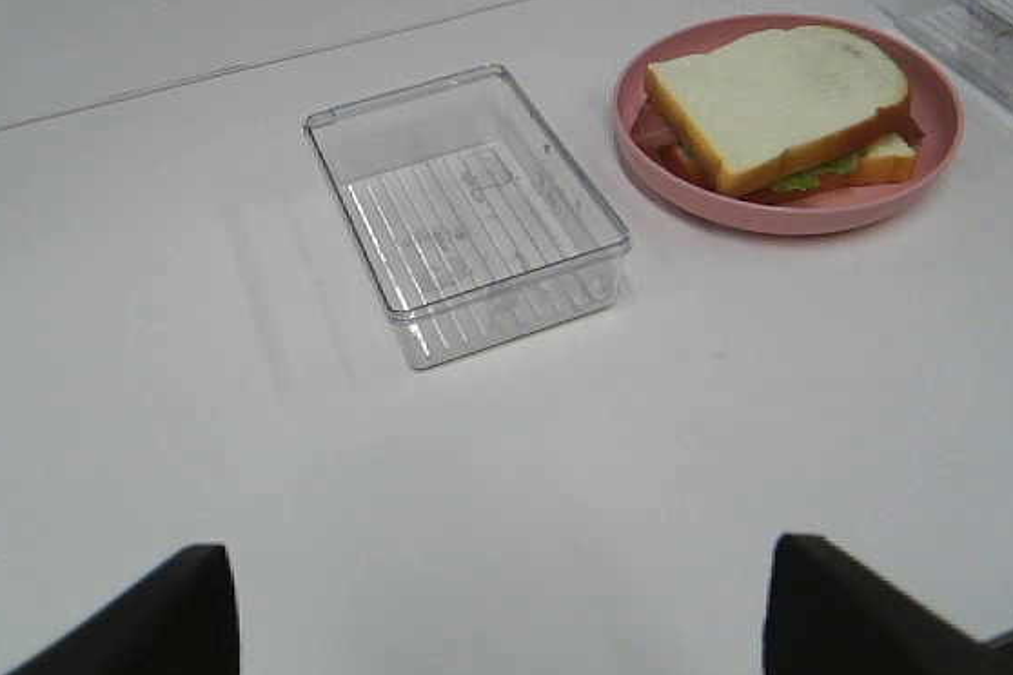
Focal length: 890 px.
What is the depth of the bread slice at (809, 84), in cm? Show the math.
Real size ≈ 14.0 cm
Opposite edges: (681, 136), (886, 54)
Size in the image = √((886 − 681)² + (136 − 54)²) = 221 px
Distance = focal length × real size ÷ size in the image = 890 × 14.0 ÷ 221 = 56.4 cm
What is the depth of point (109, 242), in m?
0.56
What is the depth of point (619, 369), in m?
0.47
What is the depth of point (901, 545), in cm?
39.3
